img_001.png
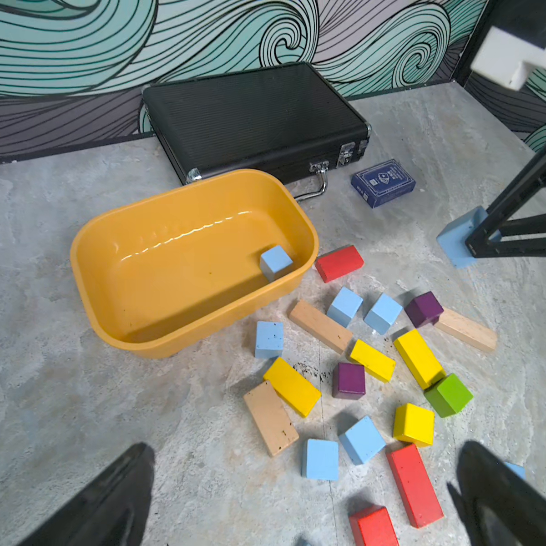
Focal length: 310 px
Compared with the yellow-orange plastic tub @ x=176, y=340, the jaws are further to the right in the image.
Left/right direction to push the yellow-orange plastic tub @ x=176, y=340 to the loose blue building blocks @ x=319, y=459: right.
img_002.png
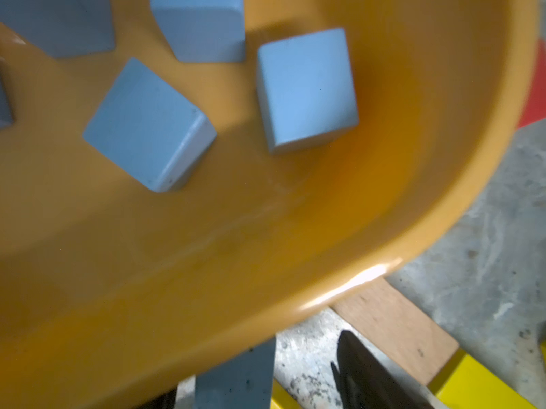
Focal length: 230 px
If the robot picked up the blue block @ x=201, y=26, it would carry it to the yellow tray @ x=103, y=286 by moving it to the left in the frame.
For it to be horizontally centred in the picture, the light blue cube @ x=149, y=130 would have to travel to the right.
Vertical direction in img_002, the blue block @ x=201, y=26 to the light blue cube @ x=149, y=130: down.
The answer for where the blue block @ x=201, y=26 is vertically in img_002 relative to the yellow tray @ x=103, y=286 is up.
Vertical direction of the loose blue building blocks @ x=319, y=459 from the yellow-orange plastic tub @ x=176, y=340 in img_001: down
